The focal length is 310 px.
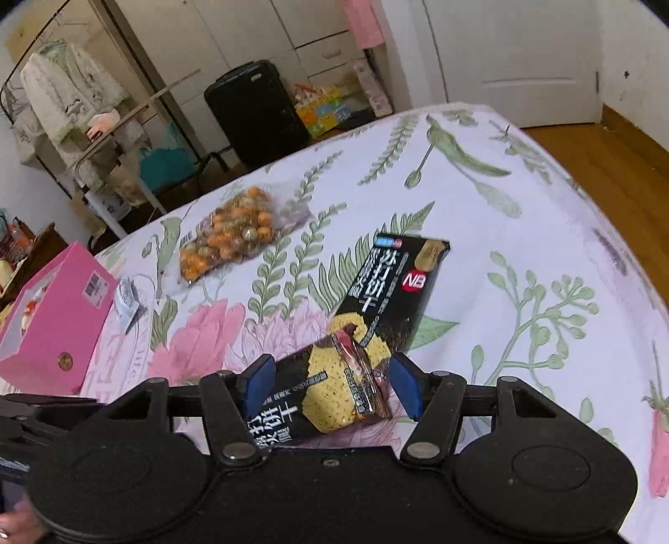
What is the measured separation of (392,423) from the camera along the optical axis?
0.524ft

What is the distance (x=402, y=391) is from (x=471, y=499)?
7.7cm

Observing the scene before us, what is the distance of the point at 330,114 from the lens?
1.490 m

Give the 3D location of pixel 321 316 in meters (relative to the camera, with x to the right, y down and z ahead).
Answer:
(-0.007, 0.019, 0.226)

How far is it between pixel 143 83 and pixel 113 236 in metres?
0.980

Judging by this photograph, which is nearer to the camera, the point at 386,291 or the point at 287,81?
the point at 386,291

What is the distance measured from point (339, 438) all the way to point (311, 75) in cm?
175.1

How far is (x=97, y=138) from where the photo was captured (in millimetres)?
837

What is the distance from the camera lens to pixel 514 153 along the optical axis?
0.870ft

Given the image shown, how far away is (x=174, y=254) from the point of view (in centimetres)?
38.7

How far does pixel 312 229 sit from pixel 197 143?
5.269 feet

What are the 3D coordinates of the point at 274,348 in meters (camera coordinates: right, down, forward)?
(-0.042, 0.043, 0.226)

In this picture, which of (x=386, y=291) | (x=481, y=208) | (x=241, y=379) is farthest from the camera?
(x=481, y=208)

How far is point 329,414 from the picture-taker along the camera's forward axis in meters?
0.154

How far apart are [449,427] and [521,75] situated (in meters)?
1.393

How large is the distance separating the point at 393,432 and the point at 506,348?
7.9 centimetres

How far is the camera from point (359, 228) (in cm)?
26.9

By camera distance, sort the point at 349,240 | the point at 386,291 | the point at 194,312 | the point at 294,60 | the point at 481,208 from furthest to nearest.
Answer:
the point at 294,60 > the point at 194,312 > the point at 349,240 > the point at 481,208 > the point at 386,291

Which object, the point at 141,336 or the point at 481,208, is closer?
the point at 481,208

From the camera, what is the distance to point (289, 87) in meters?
1.411

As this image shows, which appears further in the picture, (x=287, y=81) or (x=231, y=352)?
(x=287, y=81)

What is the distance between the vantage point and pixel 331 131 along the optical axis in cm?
152.8

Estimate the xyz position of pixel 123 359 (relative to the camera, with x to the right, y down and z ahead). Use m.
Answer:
(-0.241, 0.080, 0.298)
